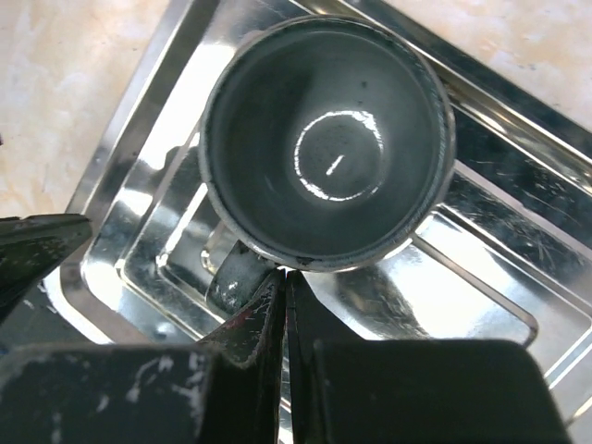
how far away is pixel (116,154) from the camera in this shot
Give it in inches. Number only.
8.5

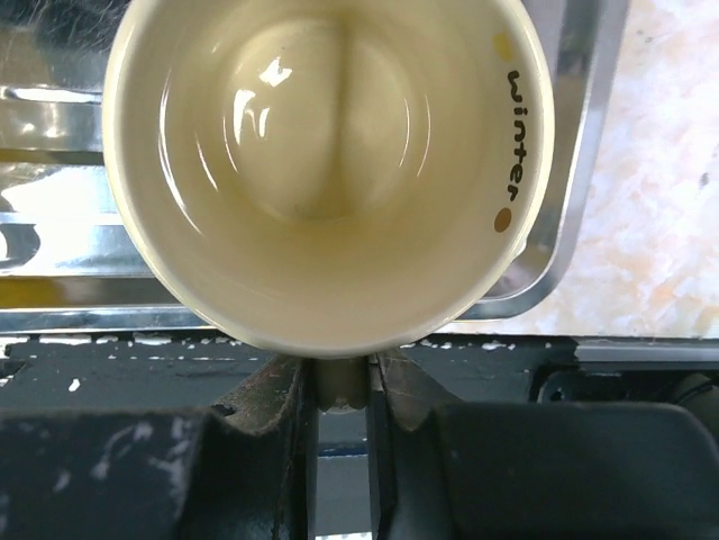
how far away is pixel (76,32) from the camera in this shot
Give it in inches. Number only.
5.8

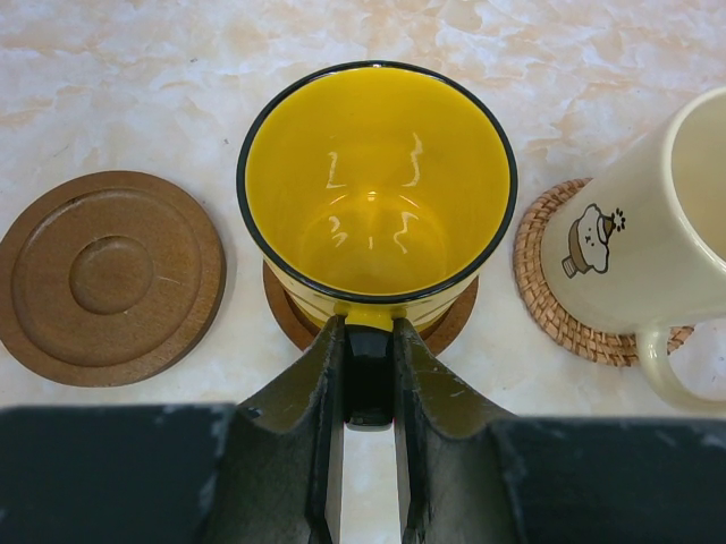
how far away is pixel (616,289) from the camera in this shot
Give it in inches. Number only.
7.3

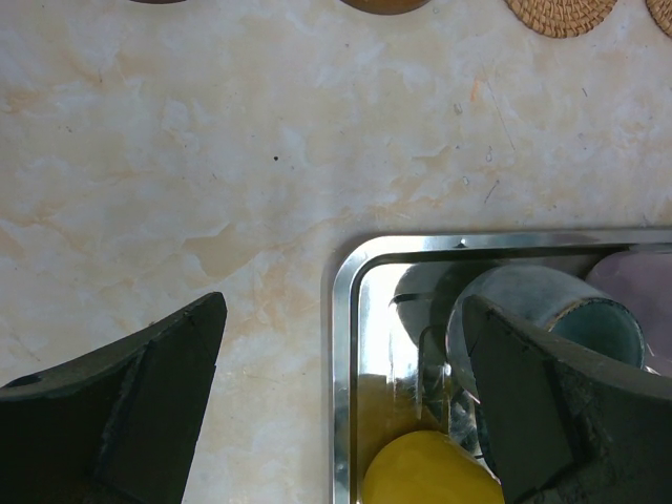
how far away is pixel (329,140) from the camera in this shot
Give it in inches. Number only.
9.8

